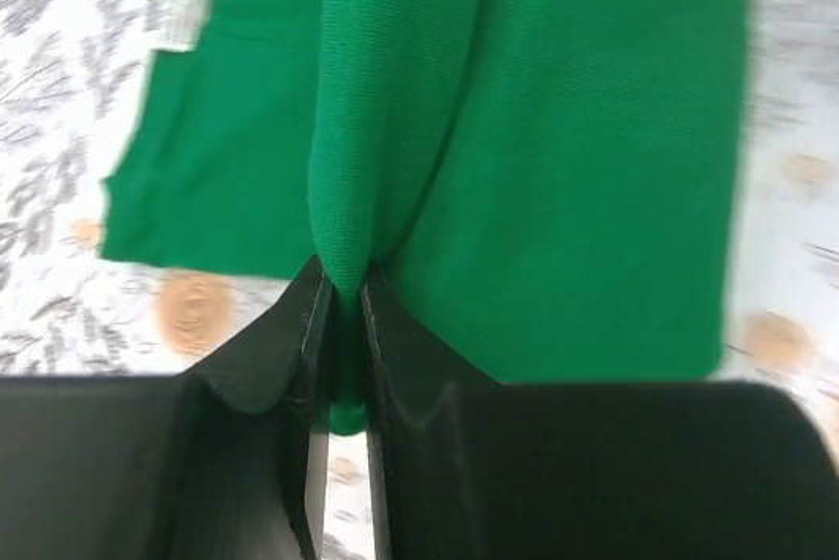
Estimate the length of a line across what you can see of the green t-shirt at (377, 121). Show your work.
Physical span ≈ 23.3 cm
Edge pixels: (141, 121), (738, 121)
Span in pixels = 738 − 141 = 597 px
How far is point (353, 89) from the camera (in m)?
0.124
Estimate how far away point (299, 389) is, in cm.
8.2
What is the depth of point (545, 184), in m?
0.181
